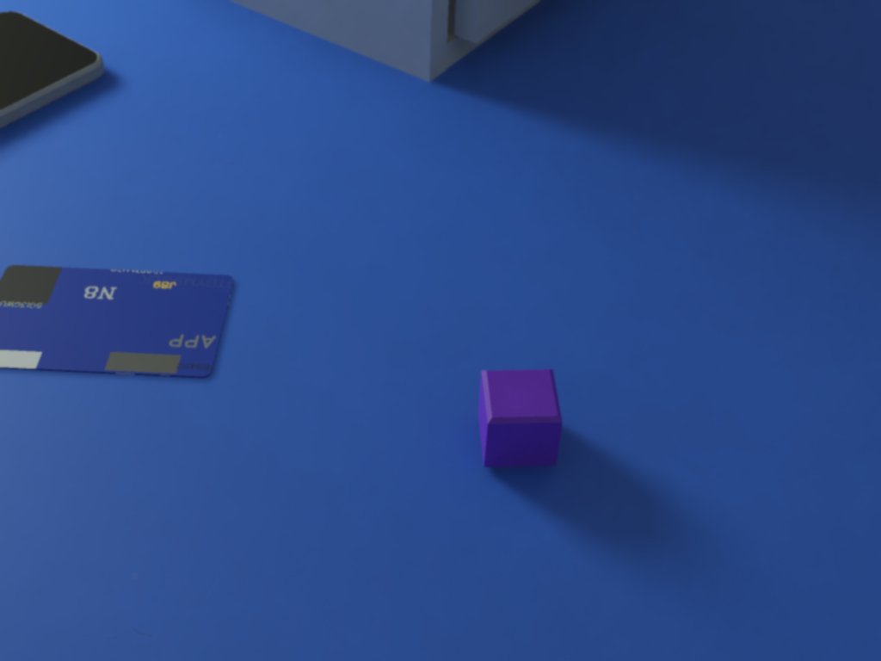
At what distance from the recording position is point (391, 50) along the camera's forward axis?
57.2cm

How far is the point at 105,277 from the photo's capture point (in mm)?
461

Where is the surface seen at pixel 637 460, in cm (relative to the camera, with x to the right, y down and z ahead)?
(6.5, 4.2, 40.4)

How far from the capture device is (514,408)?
38.7 centimetres

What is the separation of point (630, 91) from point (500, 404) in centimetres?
23.4

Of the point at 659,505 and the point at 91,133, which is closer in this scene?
the point at 659,505

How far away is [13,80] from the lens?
1.785ft

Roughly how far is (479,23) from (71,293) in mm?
226

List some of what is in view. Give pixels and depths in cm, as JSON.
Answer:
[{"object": "cube", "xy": [519, 417], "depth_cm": 38.4}]

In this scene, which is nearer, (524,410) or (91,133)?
(524,410)

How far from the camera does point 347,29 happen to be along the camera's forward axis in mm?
581

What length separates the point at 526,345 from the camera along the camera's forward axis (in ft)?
1.45

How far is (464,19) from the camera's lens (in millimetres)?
562

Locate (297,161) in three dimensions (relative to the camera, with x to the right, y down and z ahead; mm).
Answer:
(-60, -71, 520)

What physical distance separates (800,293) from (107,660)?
11.09 inches

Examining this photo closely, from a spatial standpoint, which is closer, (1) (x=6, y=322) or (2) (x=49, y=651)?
(2) (x=49, y=651)

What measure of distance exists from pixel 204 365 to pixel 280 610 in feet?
0.35

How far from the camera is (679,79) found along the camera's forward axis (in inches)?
22.72
